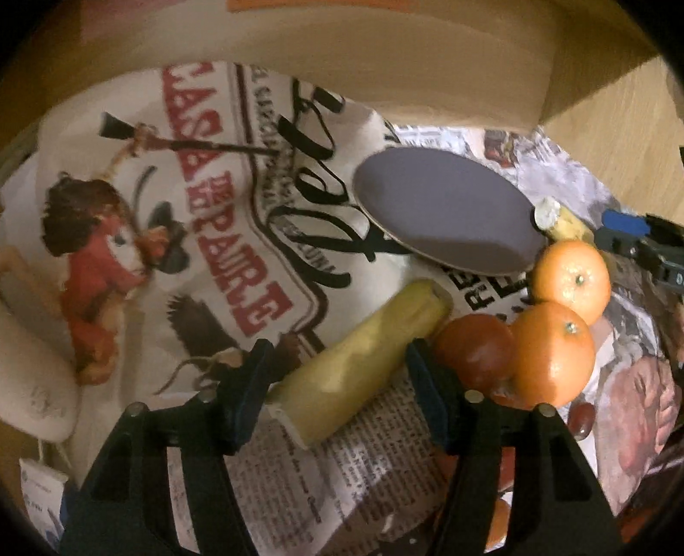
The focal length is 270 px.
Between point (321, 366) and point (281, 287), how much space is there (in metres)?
0.077

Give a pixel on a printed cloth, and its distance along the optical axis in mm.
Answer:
[204, 205], 175 mm

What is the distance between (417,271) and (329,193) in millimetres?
118

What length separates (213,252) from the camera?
0.195 m

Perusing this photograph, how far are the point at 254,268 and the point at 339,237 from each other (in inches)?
2.73

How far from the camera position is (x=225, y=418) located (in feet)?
0.212

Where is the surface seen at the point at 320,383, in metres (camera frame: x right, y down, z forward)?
(-0.009, 0.046, 0.108)

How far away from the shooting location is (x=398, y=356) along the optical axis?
12.2cm

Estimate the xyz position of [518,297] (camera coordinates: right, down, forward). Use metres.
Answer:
(0.136, 0.016, 0.171)

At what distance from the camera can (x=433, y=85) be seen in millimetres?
273

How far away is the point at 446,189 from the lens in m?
0.249

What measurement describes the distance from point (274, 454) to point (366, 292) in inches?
4.49

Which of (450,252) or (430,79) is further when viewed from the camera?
(430,79)

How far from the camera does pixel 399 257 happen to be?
19.4 cm

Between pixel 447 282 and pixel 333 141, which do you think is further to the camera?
pixel 333 141

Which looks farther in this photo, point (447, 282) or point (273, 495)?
point (447, 282)

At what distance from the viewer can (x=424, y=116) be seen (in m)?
0.310

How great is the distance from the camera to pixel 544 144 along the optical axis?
342 mm
